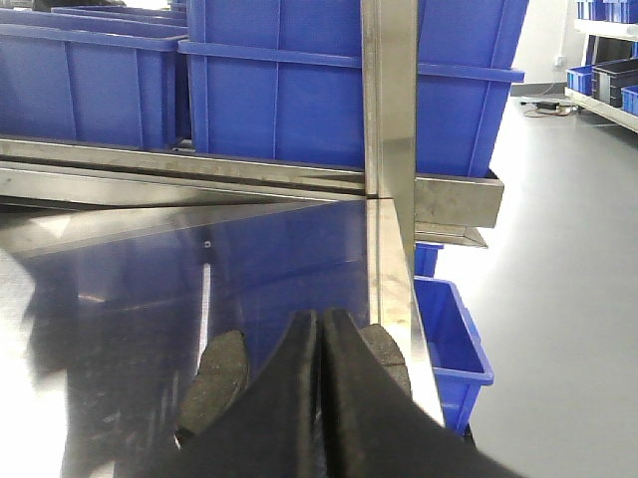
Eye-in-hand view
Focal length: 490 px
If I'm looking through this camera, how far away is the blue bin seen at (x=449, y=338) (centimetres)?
121.7 cm
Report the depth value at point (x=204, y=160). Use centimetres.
69.5 cm
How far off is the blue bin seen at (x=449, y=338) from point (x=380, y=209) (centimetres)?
71.7 cm
